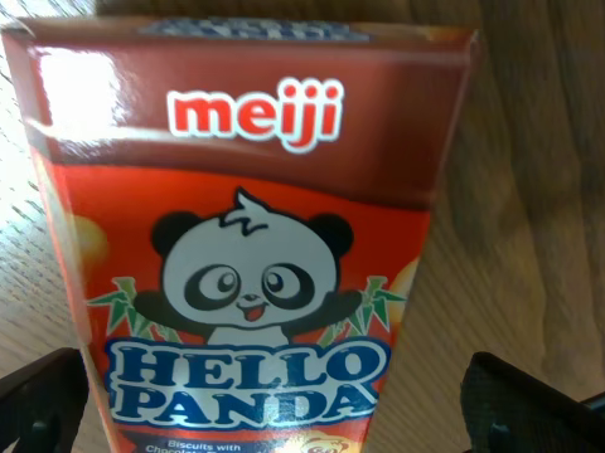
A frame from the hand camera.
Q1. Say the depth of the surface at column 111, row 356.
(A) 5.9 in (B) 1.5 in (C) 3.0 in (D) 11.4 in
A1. C

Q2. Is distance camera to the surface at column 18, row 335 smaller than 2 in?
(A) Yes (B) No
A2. B

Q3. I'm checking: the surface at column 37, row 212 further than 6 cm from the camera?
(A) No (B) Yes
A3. B

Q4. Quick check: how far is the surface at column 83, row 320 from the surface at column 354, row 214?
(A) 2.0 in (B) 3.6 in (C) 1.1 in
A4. A

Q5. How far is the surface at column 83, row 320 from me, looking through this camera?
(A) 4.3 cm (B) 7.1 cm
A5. B

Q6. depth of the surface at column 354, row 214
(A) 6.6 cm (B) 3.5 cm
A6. A

